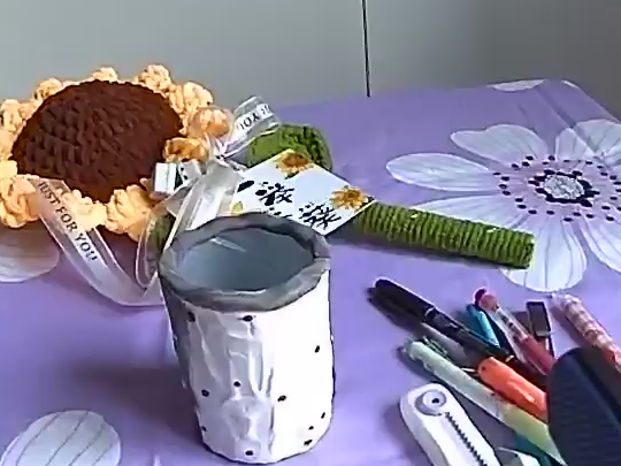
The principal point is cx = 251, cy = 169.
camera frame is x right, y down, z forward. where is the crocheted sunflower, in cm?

(-11.5, -1.3, 49.3)

